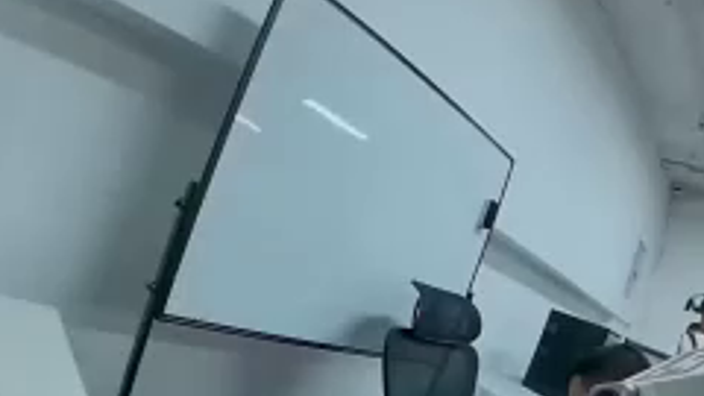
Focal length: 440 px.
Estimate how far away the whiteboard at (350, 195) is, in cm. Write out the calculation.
Real size: about 89.6 cm
Edge pixels: (297, 343), (401, 56)
Size in pixels = sqrt((401 - 297)^2 + (343 - 56)^2) = 305 px
Distance = focal length * real size / size in pixels = 440 * 89.6 / 305 = 129.3 cm
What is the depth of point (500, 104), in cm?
184.5
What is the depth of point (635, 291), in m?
3.888
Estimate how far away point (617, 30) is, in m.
2.404
